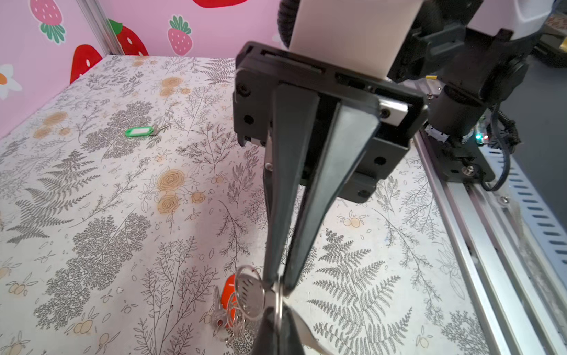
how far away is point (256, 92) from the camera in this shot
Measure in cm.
Roughly 12.1 centimetres from the viewpoint.
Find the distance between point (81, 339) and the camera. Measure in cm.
Point (81, 339) sits about 21.1 centimetres away.
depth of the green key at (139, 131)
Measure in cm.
Its depth is about 40.0 centimetres.
